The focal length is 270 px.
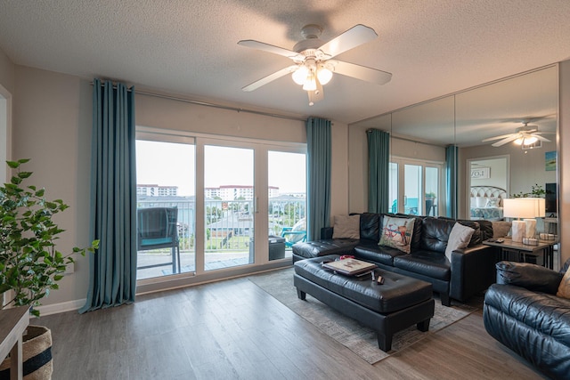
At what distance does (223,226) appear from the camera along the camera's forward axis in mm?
3979

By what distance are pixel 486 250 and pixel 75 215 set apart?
4609 mm

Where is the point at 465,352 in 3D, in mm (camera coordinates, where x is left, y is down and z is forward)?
(-1393, 1259, 2051)

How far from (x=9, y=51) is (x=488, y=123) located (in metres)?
5.26

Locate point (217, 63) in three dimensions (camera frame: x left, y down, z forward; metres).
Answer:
(0.69, -1.29, 2.72)

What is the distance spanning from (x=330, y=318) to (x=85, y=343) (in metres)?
2.16

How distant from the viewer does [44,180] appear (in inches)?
109

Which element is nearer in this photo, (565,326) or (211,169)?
(565,326)

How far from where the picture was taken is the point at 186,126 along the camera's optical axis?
3566 millimetres

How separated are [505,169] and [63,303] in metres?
5.28

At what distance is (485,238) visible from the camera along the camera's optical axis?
10.6 feet

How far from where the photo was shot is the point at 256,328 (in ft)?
8.01

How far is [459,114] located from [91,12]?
13.5ft

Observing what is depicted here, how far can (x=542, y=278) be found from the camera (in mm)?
2045

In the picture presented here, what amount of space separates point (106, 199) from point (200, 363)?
2.03 meters

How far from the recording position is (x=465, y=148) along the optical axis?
3.62 meters

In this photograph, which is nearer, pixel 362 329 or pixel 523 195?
pixel 362 329

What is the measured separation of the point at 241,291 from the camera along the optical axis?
3.36m

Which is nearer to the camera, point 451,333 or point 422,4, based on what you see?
point 422,4

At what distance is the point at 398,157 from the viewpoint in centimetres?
457

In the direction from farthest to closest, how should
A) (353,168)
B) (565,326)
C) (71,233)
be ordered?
1. (353,168)
2. (71,233)
3. (565,326)

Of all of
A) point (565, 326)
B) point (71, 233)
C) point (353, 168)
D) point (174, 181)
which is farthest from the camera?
point (353, 168)

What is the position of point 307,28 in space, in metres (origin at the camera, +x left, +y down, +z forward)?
(-0.18, -1.27, 2.09)
